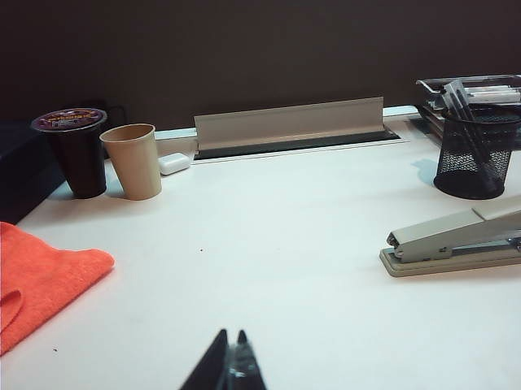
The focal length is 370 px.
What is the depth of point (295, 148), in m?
0.67
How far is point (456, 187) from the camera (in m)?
0.47
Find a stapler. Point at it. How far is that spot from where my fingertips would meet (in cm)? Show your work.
Where the fingertips would meet: at (231, 343), depth ~ 9.5 cm
Stapler: at (478, 237), depth ~ 34.2 cm
Forward = object depth - fingertip depth = 34.2 - 9.5 = 24.7 cm
Right of the fingertips ~ 20.3 cm
Down from the fingertips ~ 0.1 cm
Total distance = sqrt(forward**2 + right**2 + down**2) = sqrt(24.7**2 + 20.3**2 + 0.1**2) = 32.0 cm
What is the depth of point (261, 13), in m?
0.66
